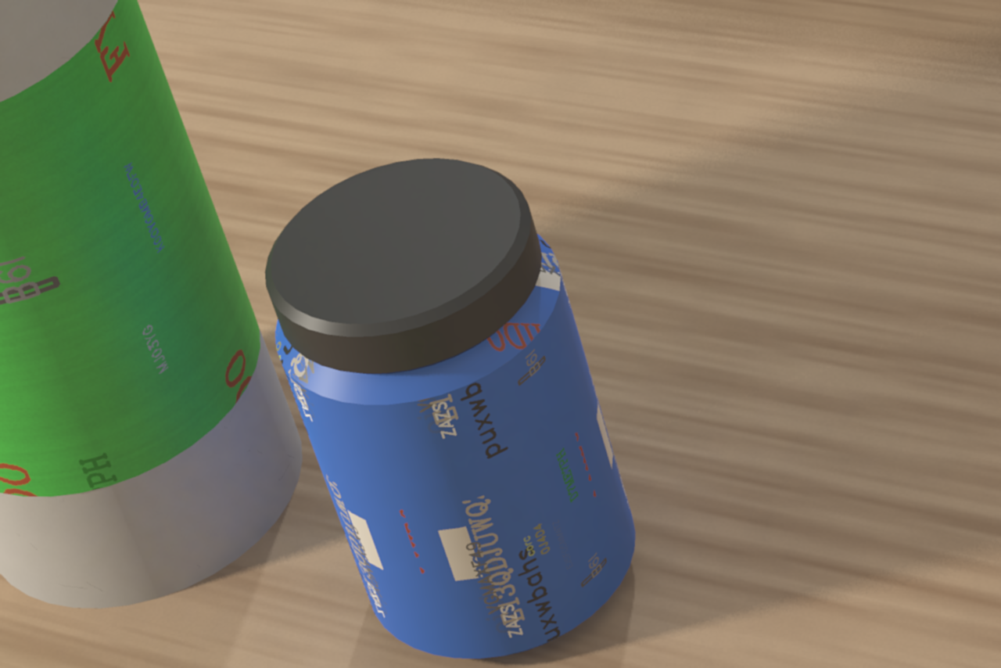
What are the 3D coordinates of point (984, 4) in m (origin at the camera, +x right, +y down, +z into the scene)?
(0.140, -0.096, 0.943)

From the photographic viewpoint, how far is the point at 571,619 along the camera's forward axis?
778 mm

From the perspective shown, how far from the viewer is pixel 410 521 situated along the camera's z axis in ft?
2.470

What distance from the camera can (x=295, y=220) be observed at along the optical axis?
75.5 cm

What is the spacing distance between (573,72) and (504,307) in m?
0.251

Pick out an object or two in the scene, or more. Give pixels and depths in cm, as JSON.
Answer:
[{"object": "jar", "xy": [450, 407], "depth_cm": 72.9}]

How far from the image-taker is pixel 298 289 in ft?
2.411

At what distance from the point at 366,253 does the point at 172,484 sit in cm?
10.7

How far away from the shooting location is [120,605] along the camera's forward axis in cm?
83.4

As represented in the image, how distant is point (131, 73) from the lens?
76.5cm

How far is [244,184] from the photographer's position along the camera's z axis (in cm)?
96.3

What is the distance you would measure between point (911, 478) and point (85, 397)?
7.99 inches

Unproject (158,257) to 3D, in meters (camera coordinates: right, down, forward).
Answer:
(-0.082, -0.018, 0.784)

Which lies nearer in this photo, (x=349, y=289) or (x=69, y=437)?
(x=349, y=289)

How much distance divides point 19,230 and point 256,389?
0.096 metres

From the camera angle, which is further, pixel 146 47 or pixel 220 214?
pixel 220 214

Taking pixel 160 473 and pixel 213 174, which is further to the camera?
pixel 213 174

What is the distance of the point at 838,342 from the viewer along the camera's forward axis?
0.845m
